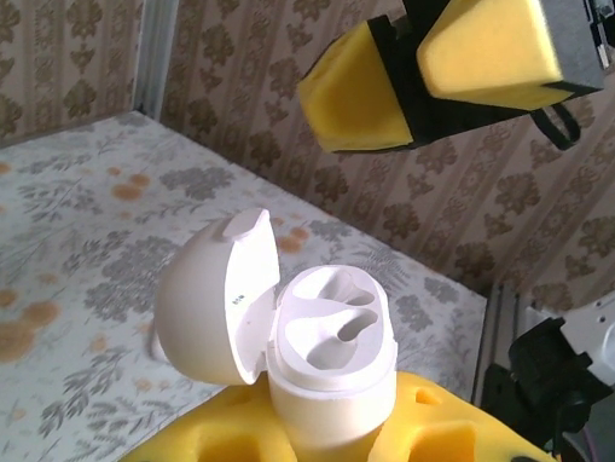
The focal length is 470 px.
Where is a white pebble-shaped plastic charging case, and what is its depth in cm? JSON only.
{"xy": [323, 341], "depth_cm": 7.4}
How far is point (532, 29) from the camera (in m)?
0.132
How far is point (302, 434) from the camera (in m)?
0.070
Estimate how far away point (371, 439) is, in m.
0.071
